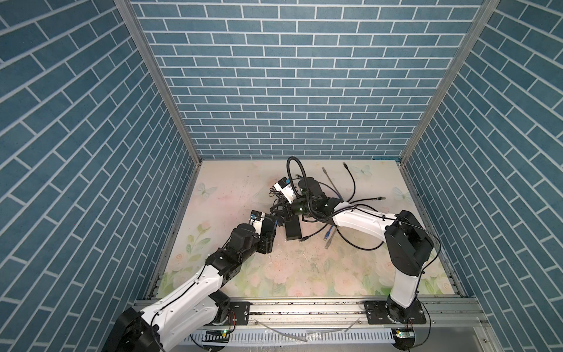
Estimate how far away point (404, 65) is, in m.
0.882
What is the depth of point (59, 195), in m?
0.519
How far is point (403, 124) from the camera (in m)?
1.099
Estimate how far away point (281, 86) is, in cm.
94.2
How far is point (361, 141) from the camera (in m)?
1.178
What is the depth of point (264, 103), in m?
1.005
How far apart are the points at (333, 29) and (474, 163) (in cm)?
70.5
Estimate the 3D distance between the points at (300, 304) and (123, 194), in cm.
72.0
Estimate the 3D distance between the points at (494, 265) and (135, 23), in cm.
146.1
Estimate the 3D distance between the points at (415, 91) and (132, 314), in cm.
121.8
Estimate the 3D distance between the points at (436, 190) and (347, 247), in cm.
50.5
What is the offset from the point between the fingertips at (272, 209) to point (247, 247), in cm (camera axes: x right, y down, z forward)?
-5.8, 8.7, -18.5
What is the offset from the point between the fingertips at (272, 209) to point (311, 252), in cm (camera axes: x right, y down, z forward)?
15.9, 18.8, 6.1
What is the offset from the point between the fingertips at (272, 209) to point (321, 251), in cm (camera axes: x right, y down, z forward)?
20.0, 18.5, 6.7
